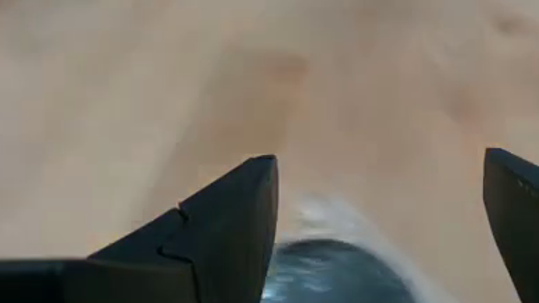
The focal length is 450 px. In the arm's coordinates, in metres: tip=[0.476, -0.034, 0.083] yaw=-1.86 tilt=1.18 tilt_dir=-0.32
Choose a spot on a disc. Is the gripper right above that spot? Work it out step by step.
Disc: at (333, 284)
Going straight down, the gripper lands at: (345, 302)
Offset right in the picture ≈ -0.005 m
Offset up in the picture ≈ 0.007 m
Picture right, in the arm's axes = (cos(yaw), sin(yaw)) = (cos(-1.86), sin(-1.86)) = (-0.285, -0.958)
Picture up, in the arm's axes = (-sin(yaw), cos(yaw)) = (0.958, -0.285)
Move = offset right * picture right + offset up * picture up = -0.005 * (-0.285, -0.958) + 0.007 * (0.958, -0.285) = (0.008, 0.003) m
Goal = tip + move = (0.476, -0.034) + (0.008, 0.003) = (0.484, -0.031) m
Length of the move = sqrt(0.008^2 + 0.003^2) = 0.009 m
Lined up (within 0.02 m)? 0.009 < 0.02, so yes
